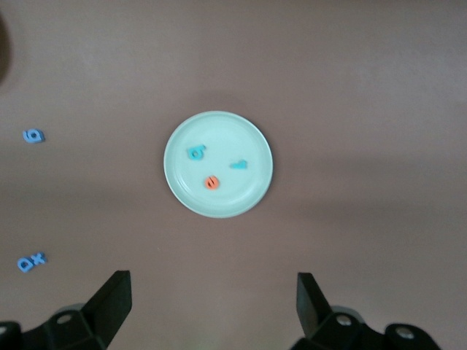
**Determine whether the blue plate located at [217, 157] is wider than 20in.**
no

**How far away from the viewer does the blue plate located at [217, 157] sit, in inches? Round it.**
~21in

